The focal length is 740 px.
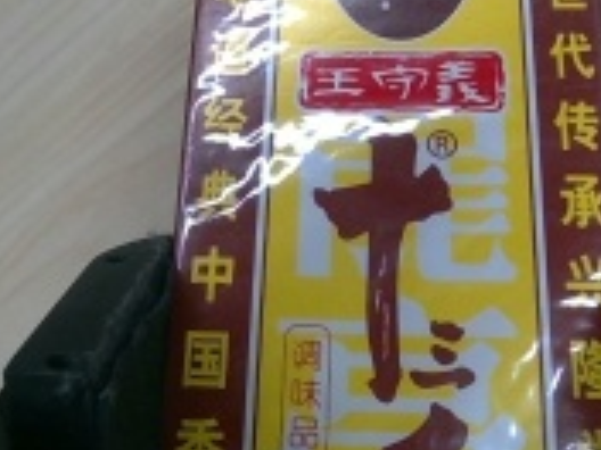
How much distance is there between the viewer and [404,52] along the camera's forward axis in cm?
9.1

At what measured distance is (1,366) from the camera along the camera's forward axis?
15.4 cm

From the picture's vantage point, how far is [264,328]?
3.21 inches

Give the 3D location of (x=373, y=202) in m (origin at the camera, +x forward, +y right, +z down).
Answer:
(0.085, 0.008, -0.002)

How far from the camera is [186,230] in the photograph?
86 millimetres

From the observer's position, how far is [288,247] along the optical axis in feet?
0.276

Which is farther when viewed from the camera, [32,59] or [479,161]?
[32,59]

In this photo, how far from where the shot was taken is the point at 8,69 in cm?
18.0

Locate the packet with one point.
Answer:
[397, 243]

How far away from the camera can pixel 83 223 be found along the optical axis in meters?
0.161

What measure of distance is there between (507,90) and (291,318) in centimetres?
3.7

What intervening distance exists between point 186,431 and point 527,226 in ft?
0.144

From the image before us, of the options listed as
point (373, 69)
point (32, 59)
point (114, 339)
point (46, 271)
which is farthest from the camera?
point (32, 59)

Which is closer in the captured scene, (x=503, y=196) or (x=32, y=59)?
(x=503, y=196)

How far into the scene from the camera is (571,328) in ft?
0.258

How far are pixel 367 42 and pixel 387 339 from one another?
3.7 cm

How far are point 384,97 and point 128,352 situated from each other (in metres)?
0.042

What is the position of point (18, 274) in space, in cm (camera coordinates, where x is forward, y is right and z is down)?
(16.0, -6.0, 1.1)
